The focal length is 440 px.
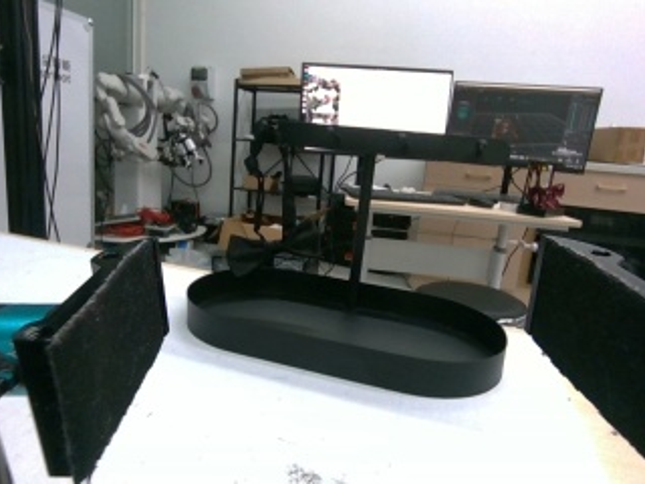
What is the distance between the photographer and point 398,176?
2.894 meters

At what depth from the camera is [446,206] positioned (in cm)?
157.6

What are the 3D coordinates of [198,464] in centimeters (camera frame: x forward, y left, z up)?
(23.5, 6.8, -12.2)

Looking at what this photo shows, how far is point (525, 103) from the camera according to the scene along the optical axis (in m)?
1.753

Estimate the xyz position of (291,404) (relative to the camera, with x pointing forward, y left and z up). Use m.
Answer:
(0.300, 0.022, -0.112)

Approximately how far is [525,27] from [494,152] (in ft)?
9.441

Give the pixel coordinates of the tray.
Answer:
[347, 341]

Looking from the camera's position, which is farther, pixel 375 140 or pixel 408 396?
pixel 375 140

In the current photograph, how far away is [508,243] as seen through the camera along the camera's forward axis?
76.47 inches

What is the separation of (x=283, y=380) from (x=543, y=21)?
10.198 feet

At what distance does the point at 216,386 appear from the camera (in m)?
0.313

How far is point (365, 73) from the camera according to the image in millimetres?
1767

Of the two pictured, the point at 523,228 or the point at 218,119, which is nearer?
the point at 523,228

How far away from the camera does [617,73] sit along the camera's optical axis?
104.01 inches

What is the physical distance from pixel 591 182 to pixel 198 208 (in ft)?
8.535

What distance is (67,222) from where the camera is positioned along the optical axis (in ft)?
7.006

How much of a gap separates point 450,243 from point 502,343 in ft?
7.236

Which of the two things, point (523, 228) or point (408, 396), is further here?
point (523, 228)
